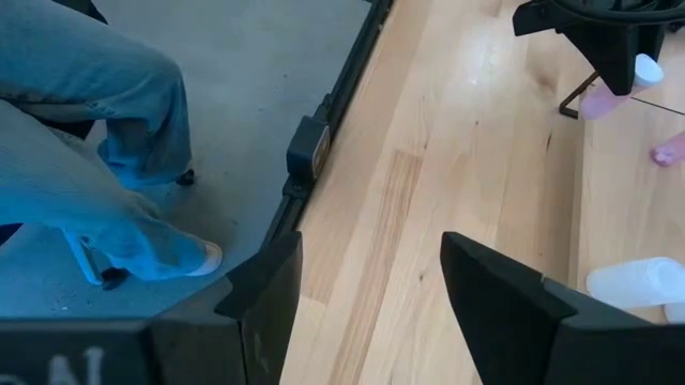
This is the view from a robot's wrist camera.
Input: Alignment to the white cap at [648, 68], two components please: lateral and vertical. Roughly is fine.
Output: 0.24 m right; 0.05 m up
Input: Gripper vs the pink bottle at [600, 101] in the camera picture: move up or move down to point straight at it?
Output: Up
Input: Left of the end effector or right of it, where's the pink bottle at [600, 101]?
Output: Right
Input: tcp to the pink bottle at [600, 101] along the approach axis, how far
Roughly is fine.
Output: 0.23 m
